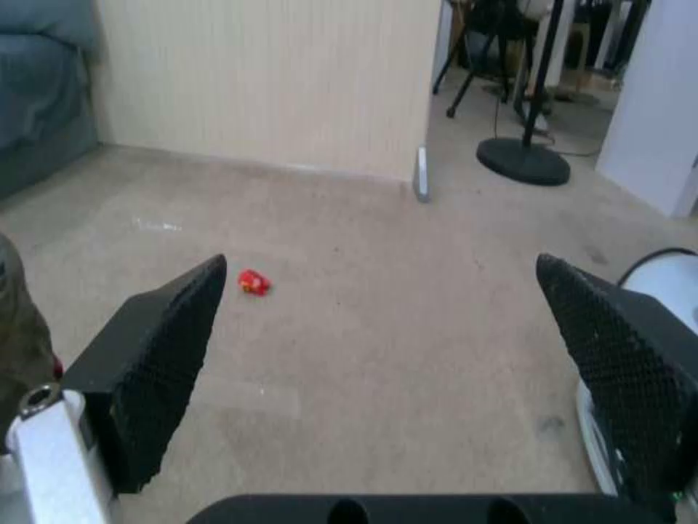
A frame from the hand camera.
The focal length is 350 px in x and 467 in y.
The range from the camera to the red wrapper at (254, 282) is 0.789 meters.
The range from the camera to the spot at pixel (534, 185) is 1.429 meters.
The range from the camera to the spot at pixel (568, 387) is 0.663 meters.
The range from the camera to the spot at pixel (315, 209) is 1.114 meters.
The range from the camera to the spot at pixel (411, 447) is 0.548 meters.
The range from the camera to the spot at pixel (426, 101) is 1.242 meters.
